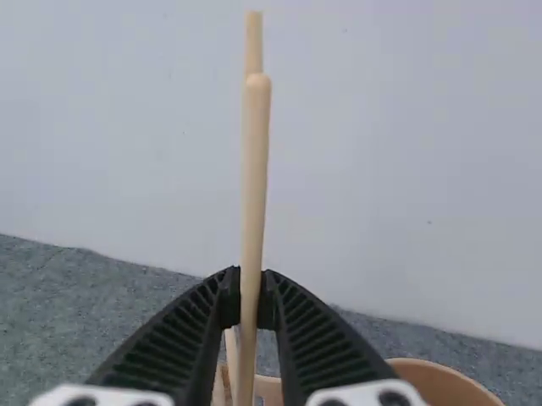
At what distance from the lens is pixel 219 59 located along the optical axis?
1.187 ft

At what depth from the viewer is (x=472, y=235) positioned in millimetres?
388

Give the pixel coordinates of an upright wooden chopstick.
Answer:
[253, 177]

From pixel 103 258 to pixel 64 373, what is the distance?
0.542ft

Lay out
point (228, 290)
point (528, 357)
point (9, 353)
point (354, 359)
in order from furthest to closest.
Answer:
point (528, 357)
point (9, 353)
point (228, 290)
point (354, 359)

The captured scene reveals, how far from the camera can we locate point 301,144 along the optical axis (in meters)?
0.38

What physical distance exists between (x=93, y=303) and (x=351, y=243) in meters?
0.29

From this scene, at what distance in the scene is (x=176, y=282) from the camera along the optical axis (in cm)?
45.4

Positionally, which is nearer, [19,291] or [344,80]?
[344,80]

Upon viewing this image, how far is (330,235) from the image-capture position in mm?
417

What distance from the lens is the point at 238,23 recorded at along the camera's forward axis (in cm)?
34.6

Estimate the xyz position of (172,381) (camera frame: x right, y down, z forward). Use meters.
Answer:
(-0.022, 0.037, 0.080)

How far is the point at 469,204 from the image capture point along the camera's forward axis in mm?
375

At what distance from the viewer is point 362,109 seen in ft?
1.17

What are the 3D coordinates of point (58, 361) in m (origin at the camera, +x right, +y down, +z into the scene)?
(-0.201, 0.144, 0.347)

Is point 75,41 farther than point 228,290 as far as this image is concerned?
Yes

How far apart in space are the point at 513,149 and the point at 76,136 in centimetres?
44.4

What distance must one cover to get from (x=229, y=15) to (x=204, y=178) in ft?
0.53
